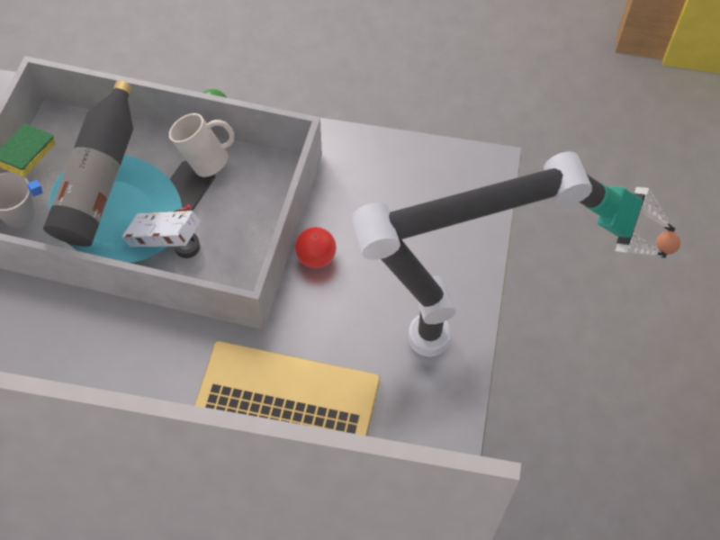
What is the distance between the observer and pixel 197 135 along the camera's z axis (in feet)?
6.274

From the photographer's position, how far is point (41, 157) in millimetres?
1942

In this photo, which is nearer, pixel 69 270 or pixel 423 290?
pixel 423 290

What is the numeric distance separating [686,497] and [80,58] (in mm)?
2194

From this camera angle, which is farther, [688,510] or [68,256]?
[688,510]

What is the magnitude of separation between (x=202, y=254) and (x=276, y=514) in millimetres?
615

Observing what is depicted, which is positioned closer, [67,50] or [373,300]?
[373,300]

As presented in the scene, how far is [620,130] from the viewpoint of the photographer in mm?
3100

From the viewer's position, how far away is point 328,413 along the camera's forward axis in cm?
176.6

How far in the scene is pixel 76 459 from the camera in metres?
1.423

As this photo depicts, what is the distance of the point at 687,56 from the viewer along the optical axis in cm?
316.4

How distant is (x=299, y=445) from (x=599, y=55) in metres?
2.375

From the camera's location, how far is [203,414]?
3.933 feet

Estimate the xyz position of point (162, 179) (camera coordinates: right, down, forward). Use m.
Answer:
(-0.382, -0.175, 1.984)

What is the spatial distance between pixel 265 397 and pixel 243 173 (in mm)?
480

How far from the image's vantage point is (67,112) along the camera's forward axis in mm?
2091

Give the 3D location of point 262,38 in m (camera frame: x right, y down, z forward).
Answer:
(-0.311, -0.738, 3.270)

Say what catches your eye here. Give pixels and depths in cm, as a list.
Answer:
- bottle (92, 170): 181.0 cm
- ball (668, 242): 173.7 cm
